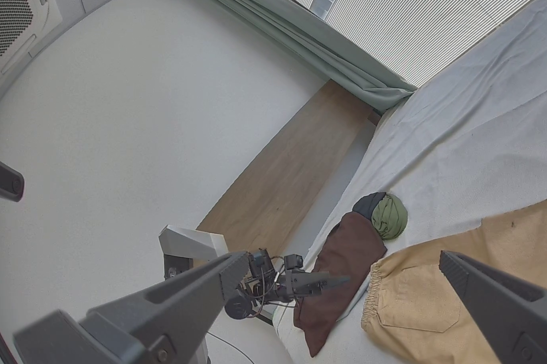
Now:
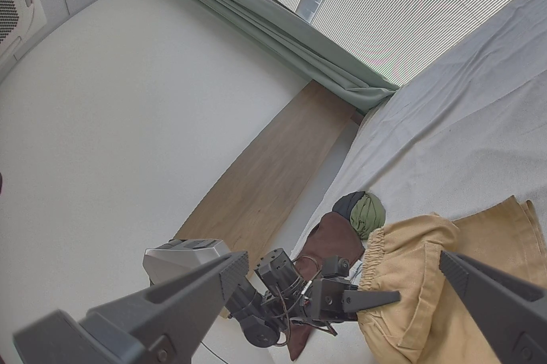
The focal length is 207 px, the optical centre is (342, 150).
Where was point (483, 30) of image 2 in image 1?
[503, 33]
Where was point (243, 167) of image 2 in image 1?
[262, 165]
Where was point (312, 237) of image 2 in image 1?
[333, 237]
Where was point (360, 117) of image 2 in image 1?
[377, 117]
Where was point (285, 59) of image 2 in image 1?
[303, 59]
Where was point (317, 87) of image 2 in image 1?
[335, 86]
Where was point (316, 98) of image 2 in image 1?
[334, 97]
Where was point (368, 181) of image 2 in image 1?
[389, 182]
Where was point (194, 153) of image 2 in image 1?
[214, 151]
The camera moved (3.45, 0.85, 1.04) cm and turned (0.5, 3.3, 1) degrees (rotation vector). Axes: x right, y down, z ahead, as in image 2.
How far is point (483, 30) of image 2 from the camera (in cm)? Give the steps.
Same point in image 1: (503, 33)
Lens distortion: too large to triangulate
Depth by eye ~ 71.2 cm
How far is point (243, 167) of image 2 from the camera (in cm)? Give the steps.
Same point in image 1: (262, 165)
Lens distortion: too large to triangulate
Depth by eye ~ 100.6 cm
